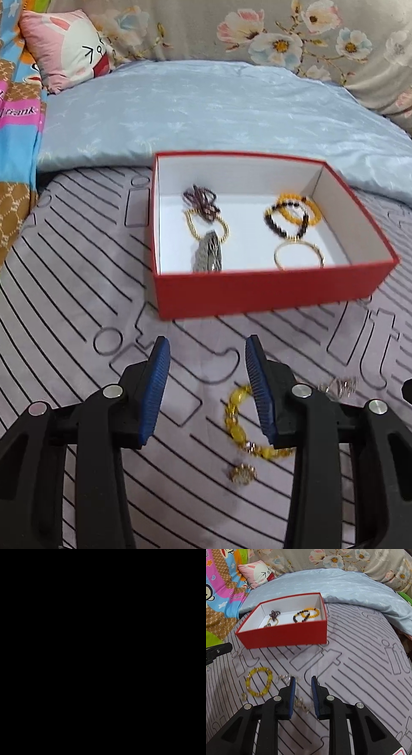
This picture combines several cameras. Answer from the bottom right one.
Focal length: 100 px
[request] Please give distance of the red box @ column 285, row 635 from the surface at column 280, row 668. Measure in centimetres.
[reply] 7.3 cm
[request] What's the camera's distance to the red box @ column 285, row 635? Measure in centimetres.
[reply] 20.8 cm
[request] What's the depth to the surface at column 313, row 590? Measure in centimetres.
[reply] 38.5 cm
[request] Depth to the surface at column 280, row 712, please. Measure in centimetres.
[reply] 6.3 cm
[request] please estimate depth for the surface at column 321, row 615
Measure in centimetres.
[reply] 30.6 cm
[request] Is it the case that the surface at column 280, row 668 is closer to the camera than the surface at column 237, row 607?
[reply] Yes
